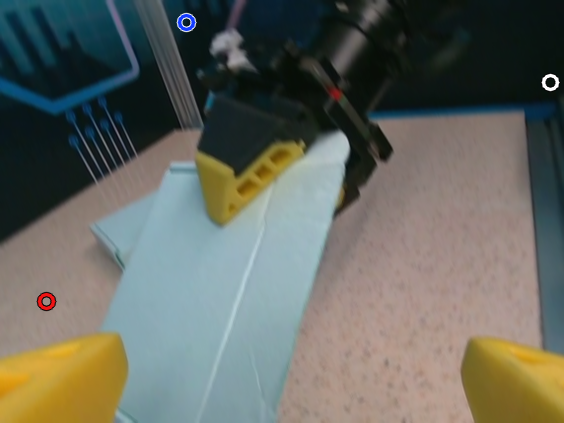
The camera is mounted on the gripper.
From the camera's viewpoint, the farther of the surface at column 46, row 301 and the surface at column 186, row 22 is the surface at column 186, row 22.
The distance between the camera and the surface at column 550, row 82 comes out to 57.4 cm.
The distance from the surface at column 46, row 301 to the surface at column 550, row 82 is 75.5 cm.
